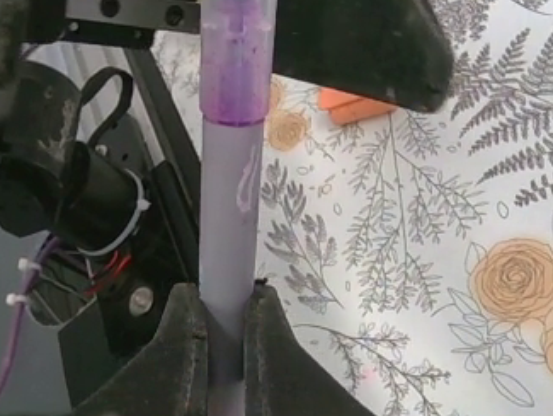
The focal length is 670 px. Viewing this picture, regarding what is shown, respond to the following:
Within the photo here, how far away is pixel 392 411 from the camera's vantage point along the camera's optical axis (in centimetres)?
30.5

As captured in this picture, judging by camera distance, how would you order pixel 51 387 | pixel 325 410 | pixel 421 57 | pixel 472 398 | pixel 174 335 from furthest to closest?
1. pixel 51 387
2. pixel 472 398
3. pixel 421 57
4. pixel 174 335
5. pixel 325 410

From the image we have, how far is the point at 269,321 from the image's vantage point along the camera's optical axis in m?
0.119

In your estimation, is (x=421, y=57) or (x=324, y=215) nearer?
(x=421, y=57)

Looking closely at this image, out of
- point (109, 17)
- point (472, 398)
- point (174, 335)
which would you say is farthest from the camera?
point (472, 398)

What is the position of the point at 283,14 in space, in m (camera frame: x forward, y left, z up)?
(0.175, -0.002, 0.050)

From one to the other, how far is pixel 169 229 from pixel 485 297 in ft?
0.691

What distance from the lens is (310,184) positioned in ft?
1.284

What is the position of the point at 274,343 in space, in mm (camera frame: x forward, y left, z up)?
(107, 0, -22)

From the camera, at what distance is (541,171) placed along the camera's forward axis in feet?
1.046

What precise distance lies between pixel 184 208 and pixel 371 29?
1.005 feet

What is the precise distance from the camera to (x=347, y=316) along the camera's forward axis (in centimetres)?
33.9

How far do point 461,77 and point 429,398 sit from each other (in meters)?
0.172

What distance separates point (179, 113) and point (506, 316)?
286mm

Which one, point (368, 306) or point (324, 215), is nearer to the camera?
point (368, 306)

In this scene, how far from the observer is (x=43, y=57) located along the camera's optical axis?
661 millimetres

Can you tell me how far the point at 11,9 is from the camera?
0.281 ft

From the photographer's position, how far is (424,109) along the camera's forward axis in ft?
0.474

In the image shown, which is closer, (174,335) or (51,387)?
(174,335)

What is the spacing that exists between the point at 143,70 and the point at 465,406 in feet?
1.234

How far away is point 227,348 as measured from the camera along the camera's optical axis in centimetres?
13.1

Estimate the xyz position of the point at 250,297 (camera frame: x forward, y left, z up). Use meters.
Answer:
(0.133, 0.005, -0.018)

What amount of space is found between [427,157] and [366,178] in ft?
0.115
